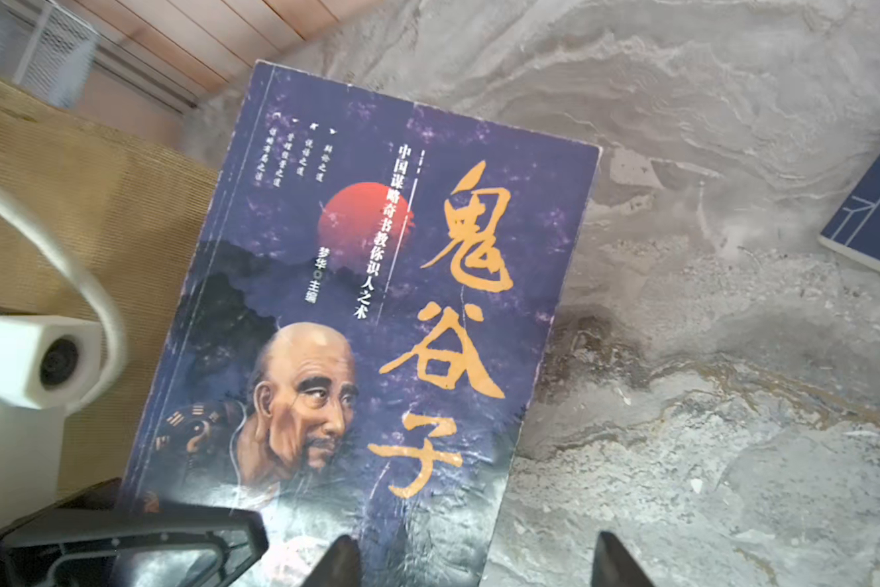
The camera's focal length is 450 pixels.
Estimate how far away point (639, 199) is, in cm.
25.4
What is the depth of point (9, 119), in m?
0.266
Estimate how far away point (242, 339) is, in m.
0.166
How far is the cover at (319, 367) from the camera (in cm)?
16.8
